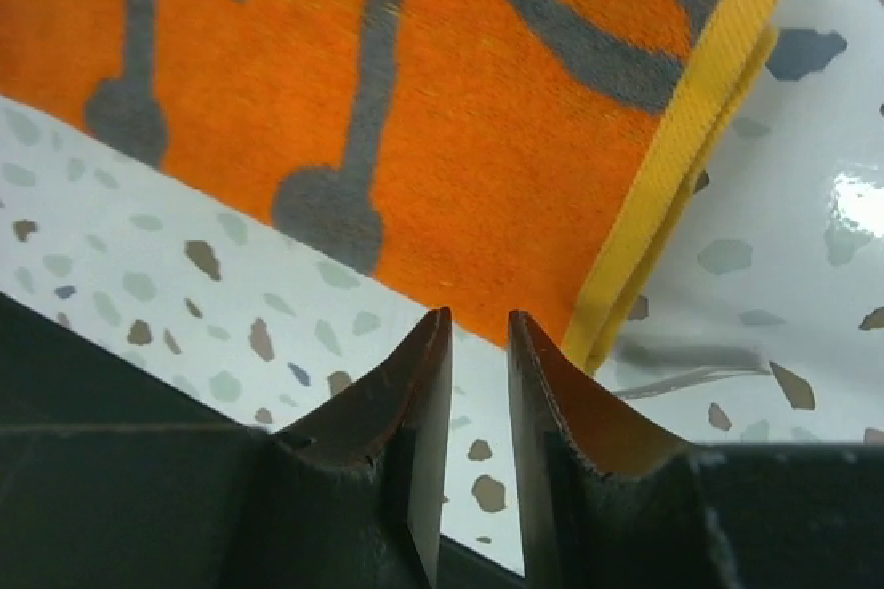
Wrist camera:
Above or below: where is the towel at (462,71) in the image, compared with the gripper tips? above
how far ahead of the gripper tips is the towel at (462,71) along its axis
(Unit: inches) approximately 2.3 in
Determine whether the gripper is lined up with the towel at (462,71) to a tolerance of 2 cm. no
